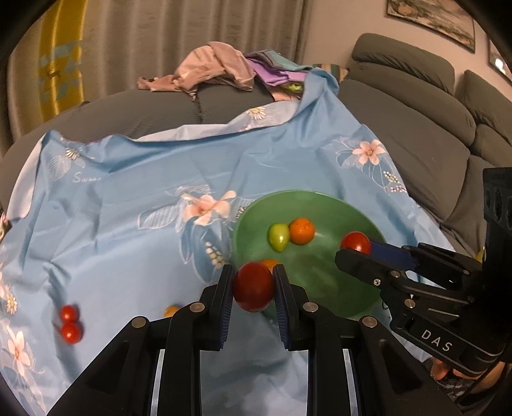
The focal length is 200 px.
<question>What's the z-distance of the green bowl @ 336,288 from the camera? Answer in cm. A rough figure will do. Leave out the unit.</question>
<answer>26</answer>
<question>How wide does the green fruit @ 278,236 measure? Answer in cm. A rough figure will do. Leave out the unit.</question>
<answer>3</answer>
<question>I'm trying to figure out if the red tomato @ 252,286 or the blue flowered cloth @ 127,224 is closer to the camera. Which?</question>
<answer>red tomato</answer>
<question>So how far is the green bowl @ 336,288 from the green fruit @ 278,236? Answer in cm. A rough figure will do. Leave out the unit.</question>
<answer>12</answer>
